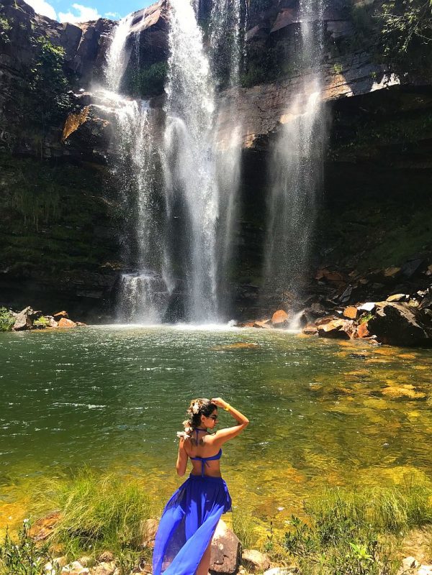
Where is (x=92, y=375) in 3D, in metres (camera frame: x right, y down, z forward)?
(-3.32, 2.37, 10.09)

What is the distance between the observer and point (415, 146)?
2252 centimetres

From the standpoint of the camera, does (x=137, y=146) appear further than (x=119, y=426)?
Yes

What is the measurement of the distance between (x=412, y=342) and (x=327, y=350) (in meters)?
3.39

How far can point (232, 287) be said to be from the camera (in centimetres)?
2745

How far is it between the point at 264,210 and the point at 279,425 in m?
23.8

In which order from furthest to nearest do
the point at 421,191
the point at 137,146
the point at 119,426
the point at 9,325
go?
the point at 137,146, the point at 421,191, the point at 9,325, the point at 119,426

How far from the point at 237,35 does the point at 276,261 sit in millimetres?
19142

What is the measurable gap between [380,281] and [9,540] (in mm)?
21378

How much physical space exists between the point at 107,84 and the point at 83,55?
292 cm

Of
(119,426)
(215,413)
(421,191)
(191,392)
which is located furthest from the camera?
(421,191)

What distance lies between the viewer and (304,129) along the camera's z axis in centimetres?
2483

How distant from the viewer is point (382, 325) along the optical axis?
1511cm

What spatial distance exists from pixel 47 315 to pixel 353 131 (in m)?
23.4

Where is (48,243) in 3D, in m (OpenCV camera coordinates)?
(-11.85, -3.13, 26.61)

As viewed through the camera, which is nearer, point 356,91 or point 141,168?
point 356,91

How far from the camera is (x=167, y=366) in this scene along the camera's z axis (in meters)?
11.1

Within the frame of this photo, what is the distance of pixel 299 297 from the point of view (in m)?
25.3

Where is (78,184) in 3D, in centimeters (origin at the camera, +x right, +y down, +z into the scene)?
(-1071, -802, 2919)

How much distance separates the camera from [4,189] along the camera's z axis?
26453mm

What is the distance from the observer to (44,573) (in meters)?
2.70

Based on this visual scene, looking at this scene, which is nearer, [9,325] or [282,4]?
[9,325]

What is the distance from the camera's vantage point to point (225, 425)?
670 centimetres
